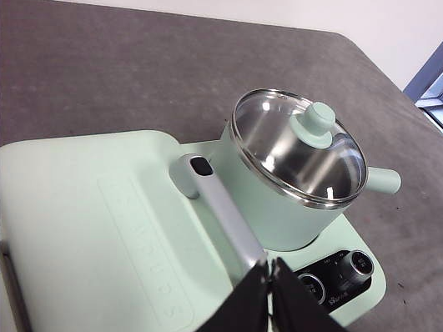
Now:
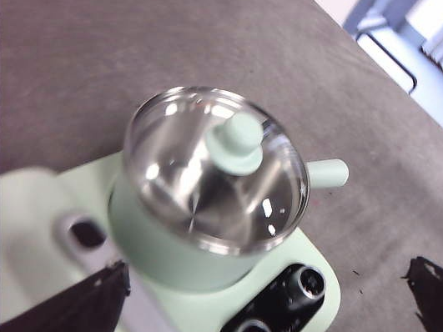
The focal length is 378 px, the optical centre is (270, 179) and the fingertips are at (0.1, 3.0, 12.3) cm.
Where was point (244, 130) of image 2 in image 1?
[322, 113]
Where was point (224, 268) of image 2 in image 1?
[293, 223]
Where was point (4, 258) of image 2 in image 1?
[137, 176]
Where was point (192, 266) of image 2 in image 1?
[269, 213]
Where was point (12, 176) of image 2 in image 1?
[145, 131]
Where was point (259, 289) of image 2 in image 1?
[314, 259]
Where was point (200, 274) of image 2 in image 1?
[275, 225]
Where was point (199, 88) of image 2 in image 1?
[286, 93]
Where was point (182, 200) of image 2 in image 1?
[268, 160]
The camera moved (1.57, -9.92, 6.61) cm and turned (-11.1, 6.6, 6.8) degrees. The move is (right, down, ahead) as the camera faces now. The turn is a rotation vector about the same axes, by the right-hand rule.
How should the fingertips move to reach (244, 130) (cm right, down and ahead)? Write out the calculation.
Match in image 1: (322, 113)
Lens distortion: small
Without the rotation = (322, 113) rotated by (11.1, -6.6, -6.8) degrees = (267, 31)
Shift in y = 31 - 130 = -99 px
Pixels from centre = 31 - 179 = -148 px
Depth = (focal length · move down - pixels from centre · move ahead) / shift = (378 · (-9.92) - (-148) · 6.61) / (-99) = (-3749.76 - (-978.28)) / (-99) = -2771.48 / (-99) = 28.0 cm
Right of the camera = (x - centre x) · depth / focal length = (244 - 270) · 28.0 / 378 = -1.9 cm
Down from the camera = (y - centre y) · depth / focal length = (130 - 179) · 28.0 / 378 = -3.6 cm
Offset = (right, down, depth) - fingertips = (-1.9, -3.6, 28.0) - (0.1, 3.0, 12.3) = (-2.0, -6.6, 15.7) cm
If I closed now, would that point be between the fingertips? no
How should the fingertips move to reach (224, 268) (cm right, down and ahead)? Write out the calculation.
Match in image 1: (293, 223)
Lens distortion: small
Without the rotation = (293, 223) rotated by (11.1, -6.6, -6.8) degrees = (250, 149)
Shift in y = 149 - 268 = -119 px
Pixels from centre = 149 - 179 = -30 px
Depth = (focal length · move down - pixels from centre · move ahead) / shift = (378 · (-9.92) - (-30) · 6.61) / (-119) = (-3749.76 - (-198.3)) / (-119) = -3551.46 / (-119) = 29.8 cm
Right of the camera = (x - centre x) · depth / focal length = (224 - 270) · 29.8 / 378 = -3.6 cm
Down from the camera = (y - centre y) · depth / focal length = (268 - 179) · 29.8 / 378 = 7.0 cm
Offset = (right, down, depth) - fingertips = (-3.6, 7.0, 29.8) - (0.1, 3.0, 12.3) = (-3.7, 4.0, 17.5) cm
If I closed now, would that point be between the fingertips? no
